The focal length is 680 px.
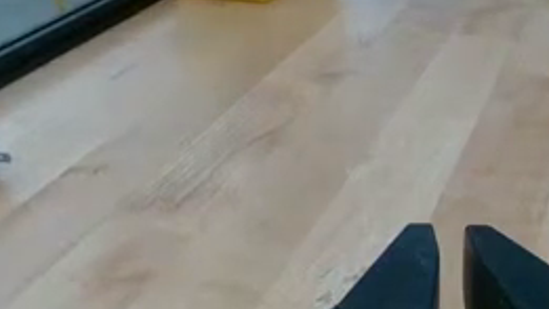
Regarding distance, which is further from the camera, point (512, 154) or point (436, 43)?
point (436, 43)

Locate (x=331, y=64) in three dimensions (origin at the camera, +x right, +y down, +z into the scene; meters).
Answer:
(0.037, -0.058, 0.436)

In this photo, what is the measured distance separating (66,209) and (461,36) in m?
0.27

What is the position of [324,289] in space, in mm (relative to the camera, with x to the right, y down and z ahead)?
(20, 51, 263)

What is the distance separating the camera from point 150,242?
30.4 cm

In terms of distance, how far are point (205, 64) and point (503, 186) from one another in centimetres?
23.0

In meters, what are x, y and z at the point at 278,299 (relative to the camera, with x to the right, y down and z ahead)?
(0.003, 0.055, 0.263)

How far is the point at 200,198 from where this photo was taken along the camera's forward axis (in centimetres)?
32.7

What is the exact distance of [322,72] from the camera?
42.8cm

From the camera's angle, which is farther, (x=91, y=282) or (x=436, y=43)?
(x=436, y=43)

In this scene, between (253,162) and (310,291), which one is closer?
(310,291)

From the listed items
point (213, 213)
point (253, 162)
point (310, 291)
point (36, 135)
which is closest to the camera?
point (310, 291)

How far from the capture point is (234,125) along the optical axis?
0.38 metres

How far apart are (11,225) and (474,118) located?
23.1 centimetres

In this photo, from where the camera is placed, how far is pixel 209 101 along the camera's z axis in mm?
413

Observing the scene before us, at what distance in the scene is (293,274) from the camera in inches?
10.75

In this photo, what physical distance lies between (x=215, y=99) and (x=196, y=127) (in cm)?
3.1

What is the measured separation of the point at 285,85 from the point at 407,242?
32.5 cm

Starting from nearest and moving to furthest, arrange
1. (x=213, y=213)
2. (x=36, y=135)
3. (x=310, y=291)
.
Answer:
1. (x=310, y=291)
2. (x=213, y=213)
3. (x=36, y=135)

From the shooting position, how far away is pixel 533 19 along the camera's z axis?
1.502 feet

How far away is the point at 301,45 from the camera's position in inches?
18.43

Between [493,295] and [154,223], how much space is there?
0.808ft

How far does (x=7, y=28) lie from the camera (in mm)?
3018
